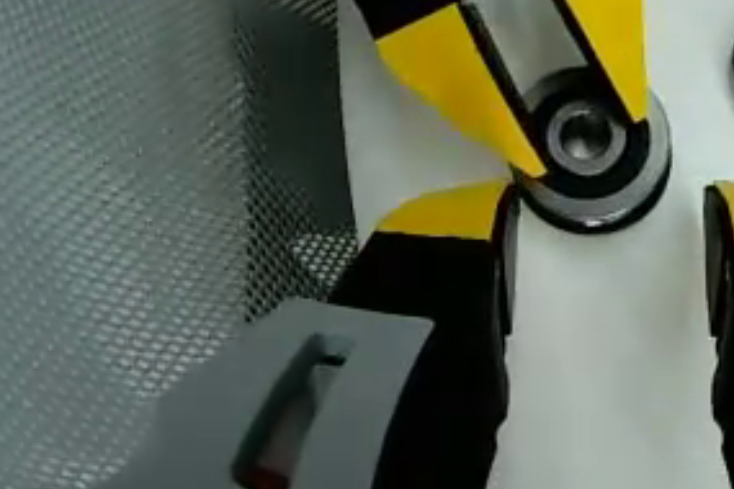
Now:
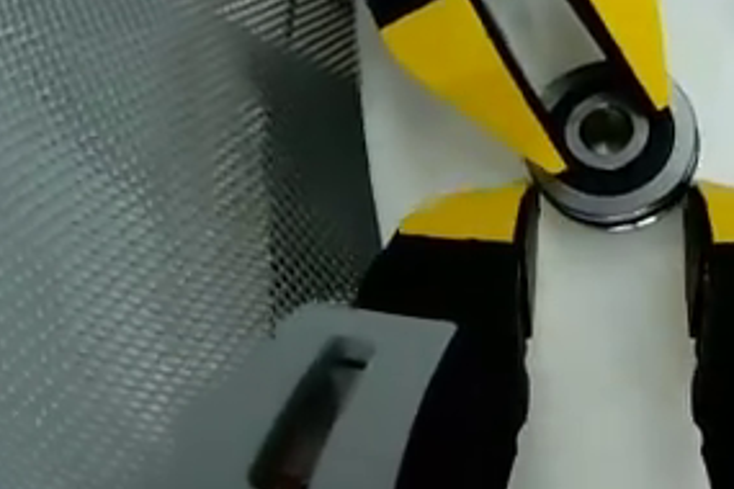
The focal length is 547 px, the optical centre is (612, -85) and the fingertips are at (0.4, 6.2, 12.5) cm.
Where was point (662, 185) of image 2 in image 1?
[636, 191]
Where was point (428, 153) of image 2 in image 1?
[410, 146]
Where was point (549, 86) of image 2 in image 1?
[533, 87]
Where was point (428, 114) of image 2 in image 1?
[412, 112]
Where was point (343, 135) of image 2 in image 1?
[319, 90]
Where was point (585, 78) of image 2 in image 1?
[568, 81]
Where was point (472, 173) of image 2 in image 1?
[453, 171]
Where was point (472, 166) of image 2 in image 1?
[453, 163]
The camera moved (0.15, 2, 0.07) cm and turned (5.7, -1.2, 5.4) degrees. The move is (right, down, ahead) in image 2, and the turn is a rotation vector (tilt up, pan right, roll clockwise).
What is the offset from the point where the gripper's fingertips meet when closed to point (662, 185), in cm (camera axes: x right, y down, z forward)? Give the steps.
Match in image 1: (636, 191)
Lens distortion: too large to triangulate
Depth by eye ≈ 11.5 cm
Right of the camera ≈ 1.1 cm
Down from the camera ≈ 6.2 cm
Offset = (right, down, depth) - fingertips = (1.1, 6.2, 11.5) - (0.4, 6.2, 12.5) = (0.7, 0.0, -1.0) cm
Between the fingers? yes
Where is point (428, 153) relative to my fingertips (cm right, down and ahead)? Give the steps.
Match in image 1: (410, 146)
Lens distortion: significant, but it mostly cancels in the depth
Without the rotation = (410, 146) rotated by (-5.7, 1.2, -5.4) degrees = (439, 230)
Parallax in y = 230 - 153 = 77 px
Pixels from centre = 230 - (-85) = 315 px
Depth = (focal length * move down - pixels from centre * move ahead) / parallax = (547 * 2 - 315 * 0.07) / 77 = (1094 - 22.05) / 77 = 1071.95 / 77 = 13.9 cm
Right of the camera ≈ -5.2 cm
Down from the camera ≈ 6.8 cm
Offset = (right, down, depth) - fingertips = (-5.2, 6.8, 13.9) - (0.4, 6.2, 12.5) = (-5.6, 0.6, 1.4) cm
Between the fingers? no
